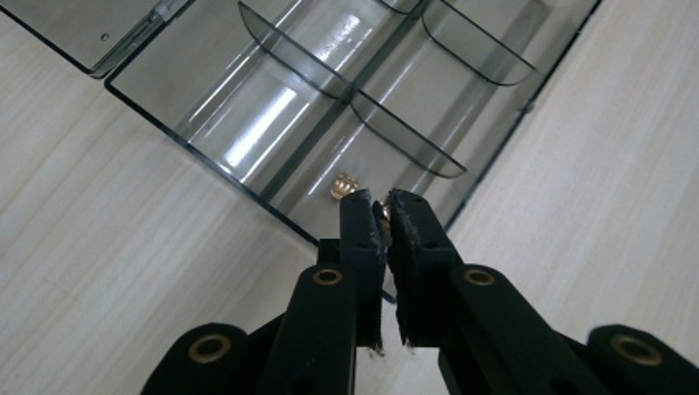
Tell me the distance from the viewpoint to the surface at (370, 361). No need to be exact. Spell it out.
Sixteen centimetres.
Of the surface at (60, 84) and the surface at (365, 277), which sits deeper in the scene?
The surface at (60, 84).
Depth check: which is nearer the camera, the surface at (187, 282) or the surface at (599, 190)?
The surface at (187, 282).
